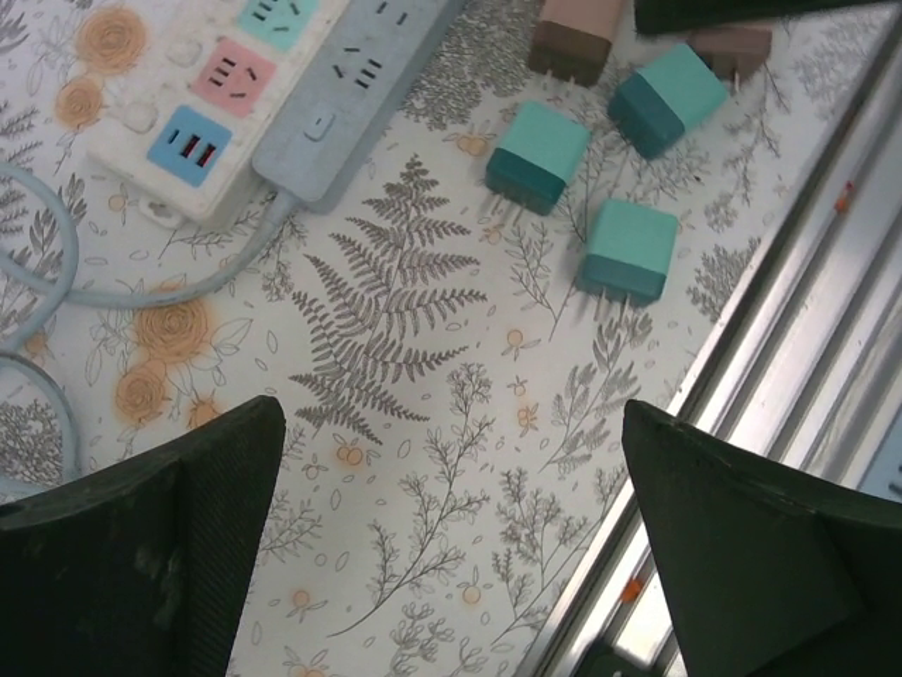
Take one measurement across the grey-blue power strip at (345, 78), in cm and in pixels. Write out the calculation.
Physical span: about 4.9 cm
Edges: (313, 58), (395, 110)
Apparent span = sqrt((395 - 313)^2 + (110 - 58)^2) = 97 px
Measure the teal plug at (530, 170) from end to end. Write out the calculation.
Physical span: about 4.9 cm
Edges: (514, 201), (560, 113)
Apparent span = sqrt((560 - 514)^2 + (201 - 113)^2) = 99 px
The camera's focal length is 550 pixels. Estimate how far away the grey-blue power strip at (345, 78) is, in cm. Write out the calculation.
Distance from the camera = focal length * physical span / apparent span = 550 * 4.9 / 97 = 27.8 cm
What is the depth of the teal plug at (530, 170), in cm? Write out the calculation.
Distance from the camera = focal length * physical span / apparent span = 550 * 4.9 / 99 = 27.2 cm
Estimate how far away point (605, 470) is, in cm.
29.2
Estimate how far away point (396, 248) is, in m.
0.305
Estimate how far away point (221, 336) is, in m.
0.303
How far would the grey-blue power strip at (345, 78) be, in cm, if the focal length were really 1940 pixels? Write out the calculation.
Distance from the camera = focal length * physical span / apparent span = 1940 * 4.9 / 97 = 98.0 cm
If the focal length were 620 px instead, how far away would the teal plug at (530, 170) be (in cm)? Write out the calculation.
Distance from the camera = focal length * physical span / apparent span = 620 * 4.9 / 99 = 30.7 cm
